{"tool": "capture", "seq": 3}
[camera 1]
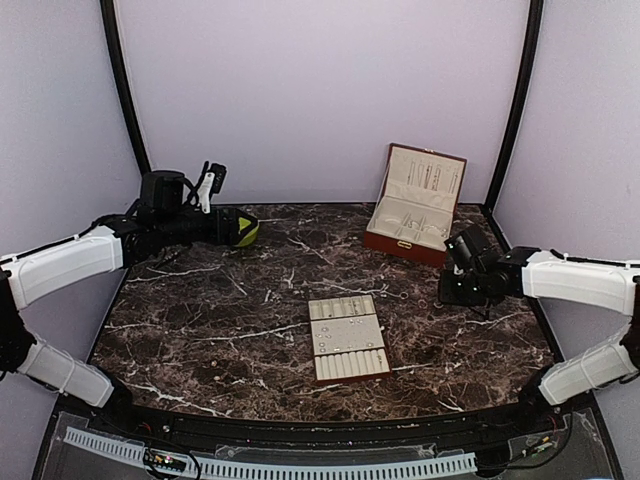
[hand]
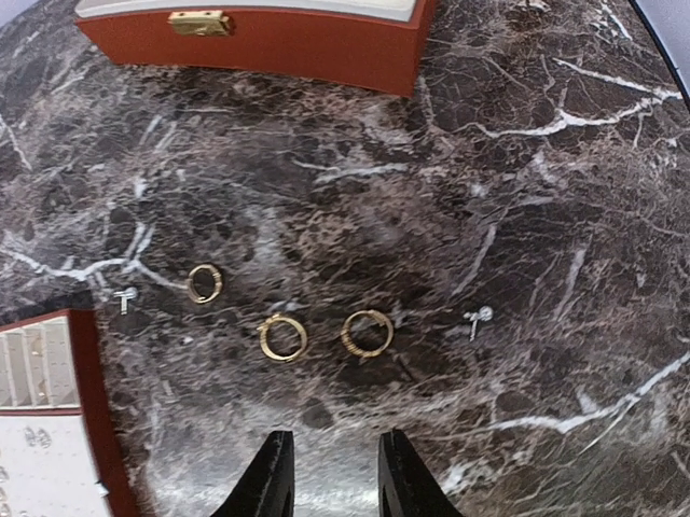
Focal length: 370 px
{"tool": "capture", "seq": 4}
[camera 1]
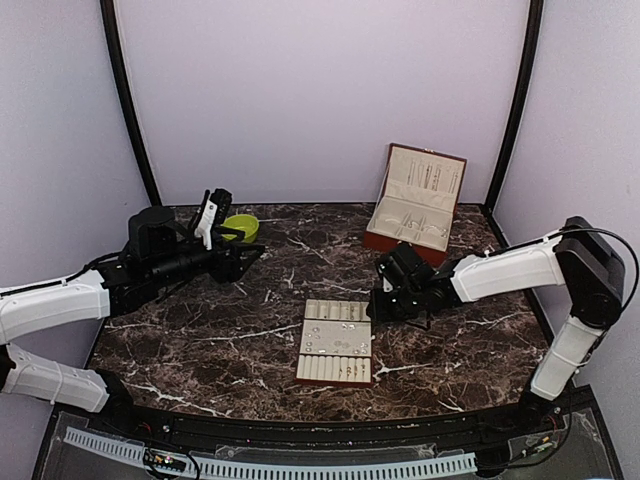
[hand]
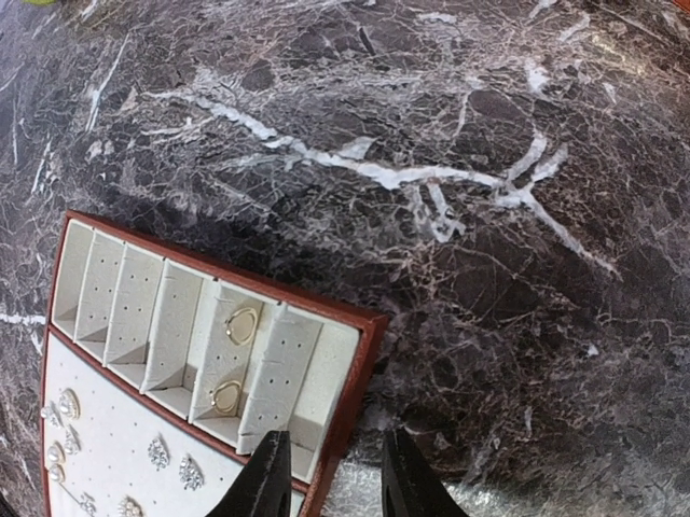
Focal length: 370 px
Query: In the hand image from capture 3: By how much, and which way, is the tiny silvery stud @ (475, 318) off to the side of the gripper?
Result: Measured left/right from the fingertips, the tiny silvery stud @ (475, 318) sits 6.7 cm right.
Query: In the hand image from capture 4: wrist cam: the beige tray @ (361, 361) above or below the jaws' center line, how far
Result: The up/down move of the end effector in its own frame that lines it up with the beige tray @ (361, 361) is 1.8 cm up.
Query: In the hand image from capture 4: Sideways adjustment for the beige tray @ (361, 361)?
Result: Compared with the fingertips, the beige tray @ (361, 361) sits off to the side by 0.7 cm right.
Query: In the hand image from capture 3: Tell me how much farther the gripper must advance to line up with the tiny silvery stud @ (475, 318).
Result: The forward distance from the fingertips along the gripper's axis to the tiny silvery stud @ (475, 318) is 7.7 cm.
